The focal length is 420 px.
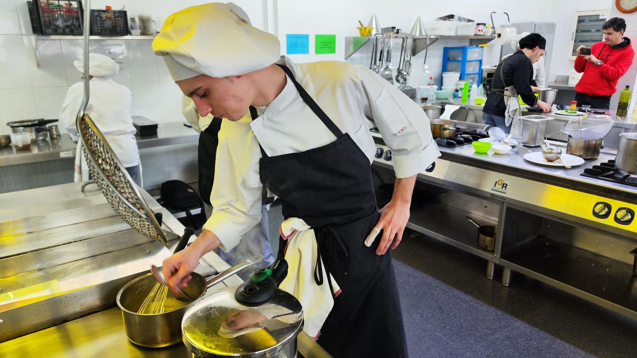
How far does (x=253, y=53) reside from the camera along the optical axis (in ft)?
3.17

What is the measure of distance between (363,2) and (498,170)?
2929 millimetres

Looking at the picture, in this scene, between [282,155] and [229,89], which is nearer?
[229,89]

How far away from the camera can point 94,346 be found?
92cm

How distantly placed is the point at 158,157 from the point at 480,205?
9.86 feet

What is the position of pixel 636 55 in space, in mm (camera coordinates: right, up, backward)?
(3650, 1418, -4875)

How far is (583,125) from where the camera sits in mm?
2504

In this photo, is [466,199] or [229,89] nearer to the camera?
[229,89]

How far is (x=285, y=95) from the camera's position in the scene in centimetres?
118

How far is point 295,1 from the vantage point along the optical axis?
168 inches

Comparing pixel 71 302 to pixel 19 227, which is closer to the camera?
pixel 71 302

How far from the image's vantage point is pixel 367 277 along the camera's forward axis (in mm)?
1336

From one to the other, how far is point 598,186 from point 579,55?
346 cm

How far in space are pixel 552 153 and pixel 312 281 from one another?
185 centimetres

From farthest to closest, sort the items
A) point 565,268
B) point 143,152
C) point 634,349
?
point 143,152, point 565,268, point 634,349

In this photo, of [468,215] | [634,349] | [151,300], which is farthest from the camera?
[468,215]

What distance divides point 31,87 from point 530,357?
4.03 metres

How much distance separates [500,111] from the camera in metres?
4.15

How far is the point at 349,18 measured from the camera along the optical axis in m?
4.70

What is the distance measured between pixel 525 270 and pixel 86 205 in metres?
2.36

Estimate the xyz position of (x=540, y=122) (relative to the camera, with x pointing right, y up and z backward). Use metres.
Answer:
(1.46, 0.37, -2.80)

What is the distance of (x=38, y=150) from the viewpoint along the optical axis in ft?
10.3

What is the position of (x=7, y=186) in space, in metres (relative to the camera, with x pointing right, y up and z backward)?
(-2.51, -0.06, -3.43)
